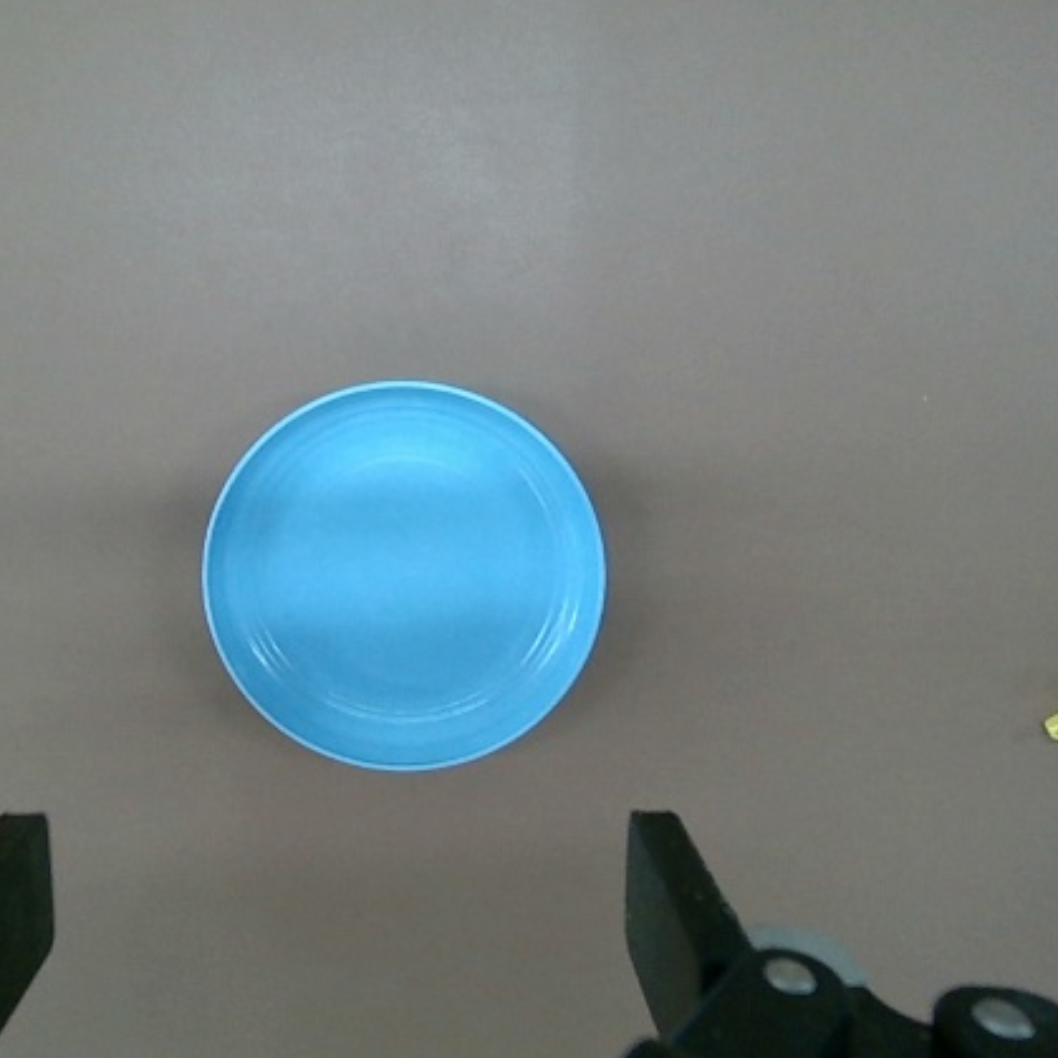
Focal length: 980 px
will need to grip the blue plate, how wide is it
approximately 7.7 inches

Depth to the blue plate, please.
approximately 19.7 inches

